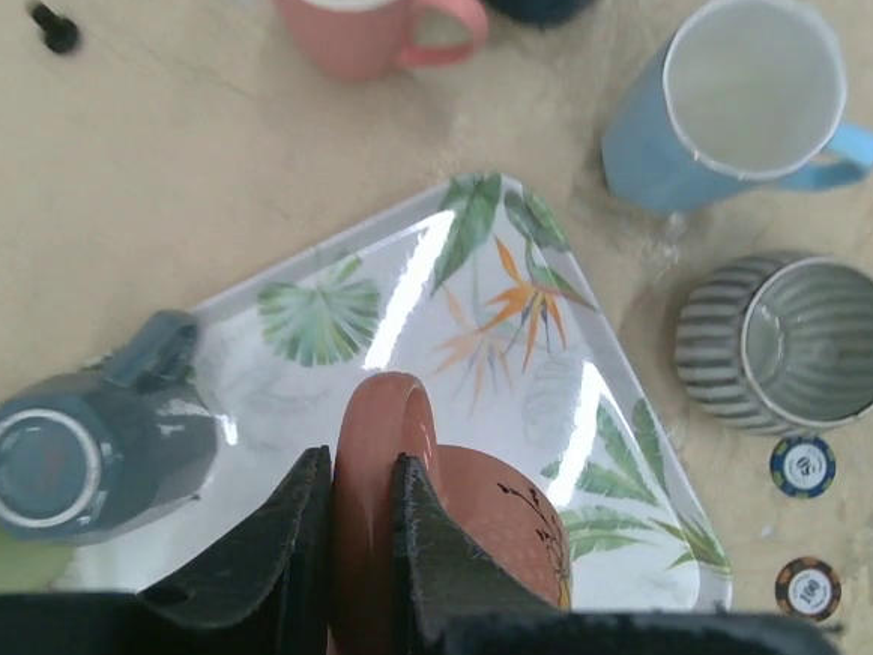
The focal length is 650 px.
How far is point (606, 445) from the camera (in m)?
0.38
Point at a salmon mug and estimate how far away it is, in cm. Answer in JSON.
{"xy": [350, 29], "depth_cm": 30.2}
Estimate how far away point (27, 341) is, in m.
0.37
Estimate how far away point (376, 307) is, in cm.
37.5
